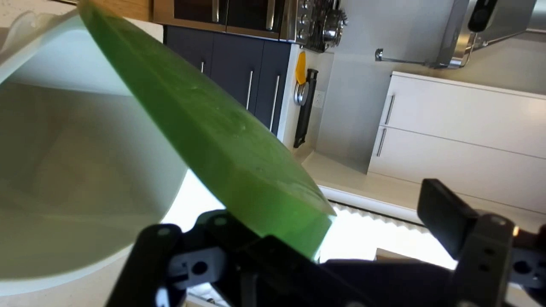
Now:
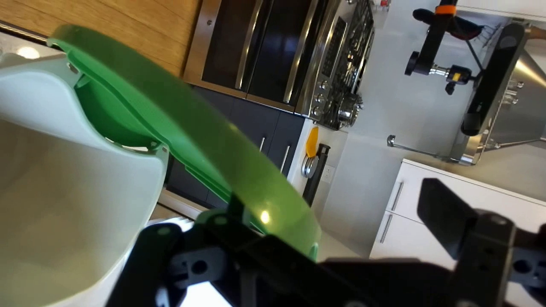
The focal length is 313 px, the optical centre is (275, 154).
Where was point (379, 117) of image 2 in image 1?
[364, 31]
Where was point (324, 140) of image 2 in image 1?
[312, 64]
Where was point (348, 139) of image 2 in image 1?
[334, 60]
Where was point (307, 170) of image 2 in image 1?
[299, 98]
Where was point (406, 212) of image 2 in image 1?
[399, 125]
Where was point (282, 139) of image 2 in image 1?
[270, 69]
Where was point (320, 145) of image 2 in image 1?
[309, 70]
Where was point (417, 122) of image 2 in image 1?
[403, 31]
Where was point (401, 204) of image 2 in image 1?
[393, 117]
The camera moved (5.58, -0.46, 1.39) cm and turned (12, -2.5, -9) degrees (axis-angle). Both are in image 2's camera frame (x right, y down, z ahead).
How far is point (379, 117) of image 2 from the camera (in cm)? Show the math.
Same point in image 1: (364, 31)
Lens distortion: small
Corrected for the turn = (364, 31) rotated by (-12, 2.5, 9) degrees = (386, 116)
Parallax in x = 386 − 379 = 7 px, too small to triangulate
Depth by eye ≈ 211.8 cm
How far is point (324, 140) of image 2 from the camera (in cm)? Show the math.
Same point in image 1: (312, 64)
Lens distortion: small
Corrected for the turn = (312, 64) rotated by (-12, 2.5, 9) degrees = (333, 139)
Parallax in x = 333 − 324 = 9 px, too small to triangulate
Depth by eye ≈ 196.3 cm
